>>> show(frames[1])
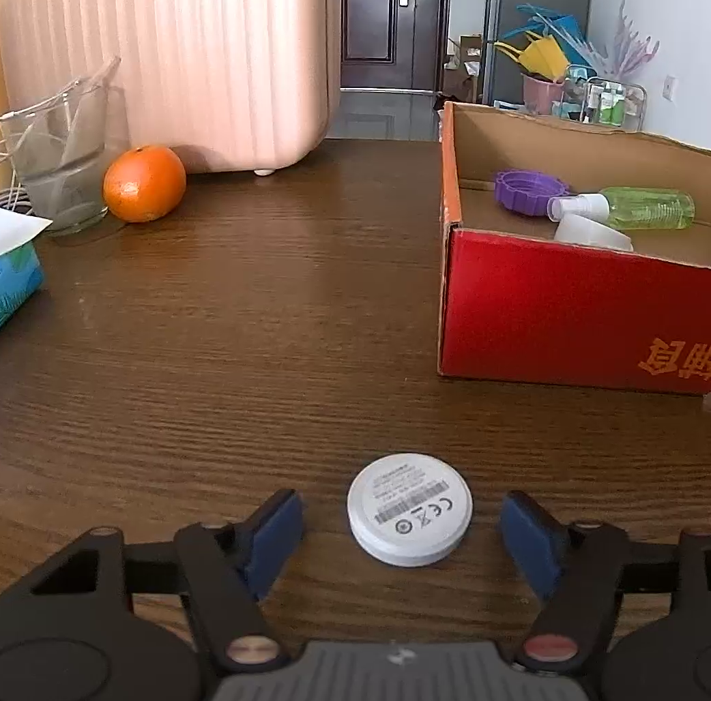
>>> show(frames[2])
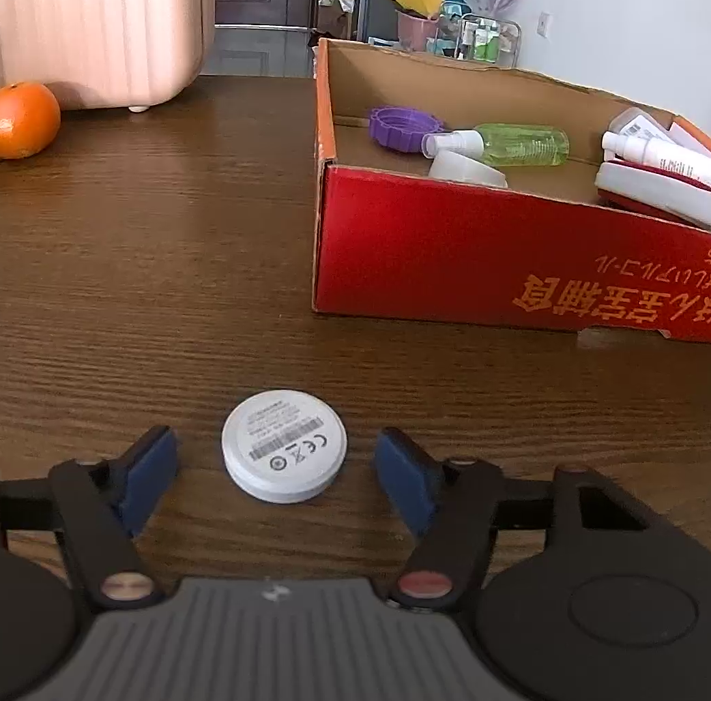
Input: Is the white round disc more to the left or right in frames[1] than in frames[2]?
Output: right
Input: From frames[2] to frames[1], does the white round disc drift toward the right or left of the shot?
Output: right
